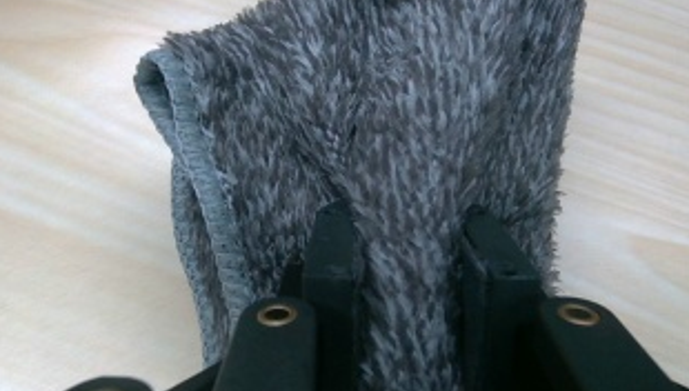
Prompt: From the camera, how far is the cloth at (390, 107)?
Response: 0.100 meters.

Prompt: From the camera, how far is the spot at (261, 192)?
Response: 0.105 meters.

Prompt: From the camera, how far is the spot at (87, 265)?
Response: 0.153 meters.

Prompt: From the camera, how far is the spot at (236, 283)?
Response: 0.100 meters.

